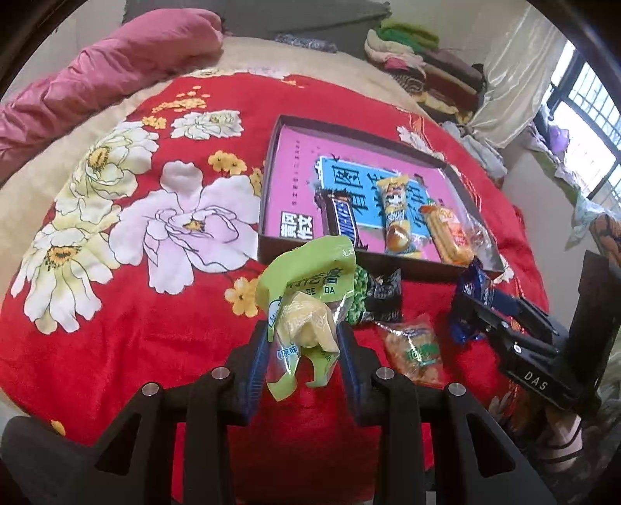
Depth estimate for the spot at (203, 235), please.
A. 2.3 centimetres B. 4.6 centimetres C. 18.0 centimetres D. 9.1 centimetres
C. 18.0 centimetres
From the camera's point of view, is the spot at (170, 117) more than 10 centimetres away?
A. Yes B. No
A. Yes
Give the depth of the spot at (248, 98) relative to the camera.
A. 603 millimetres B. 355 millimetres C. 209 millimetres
B. 355 millimetres
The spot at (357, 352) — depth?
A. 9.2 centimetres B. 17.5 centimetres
A. 9.2 centimetres
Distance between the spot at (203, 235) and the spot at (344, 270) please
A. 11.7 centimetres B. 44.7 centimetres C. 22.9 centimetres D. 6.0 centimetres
A. 11.7 centimetres
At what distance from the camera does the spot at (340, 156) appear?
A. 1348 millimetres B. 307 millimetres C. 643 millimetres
B. 307 millimetres
